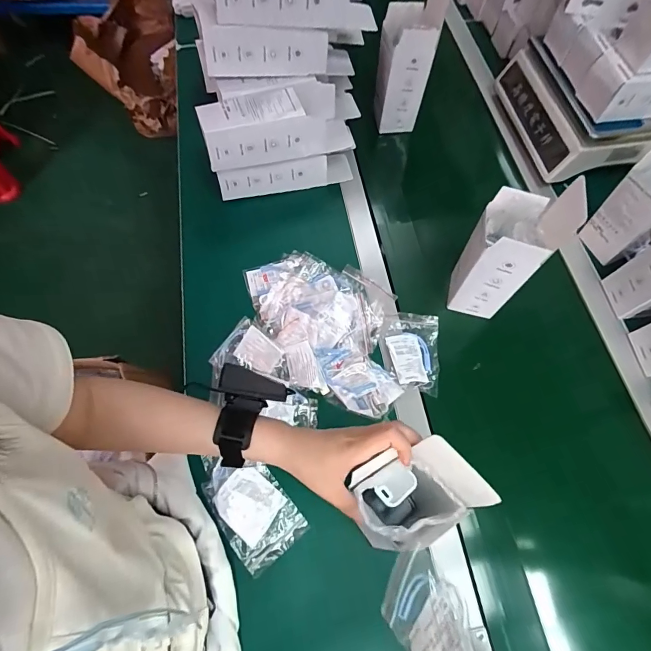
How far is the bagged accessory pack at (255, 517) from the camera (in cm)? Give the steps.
Endpoints: (202, 457), (278, 559)
Real size ≈ 16.2 cm
Size in the image = √((278 - 202)² + (559 - 457)²) = 127 px
Focal length ≈ 400 px
Distance = focal length × real size / size in the image = 400 × 16.2 / 127 = 51.0 cm
